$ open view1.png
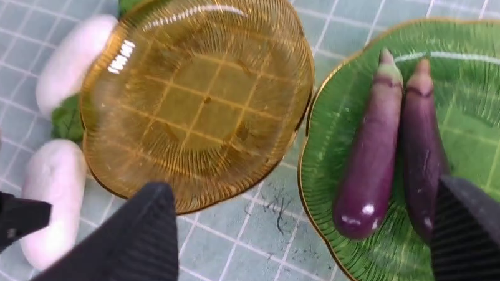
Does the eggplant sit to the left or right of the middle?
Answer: right
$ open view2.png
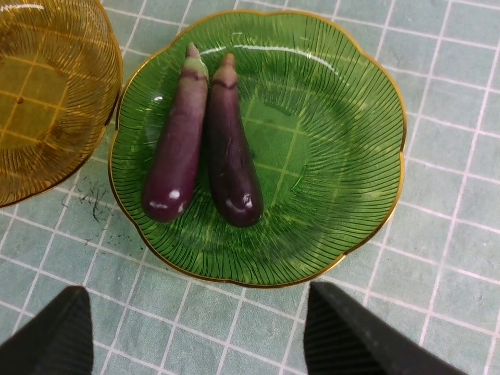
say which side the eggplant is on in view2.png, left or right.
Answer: left
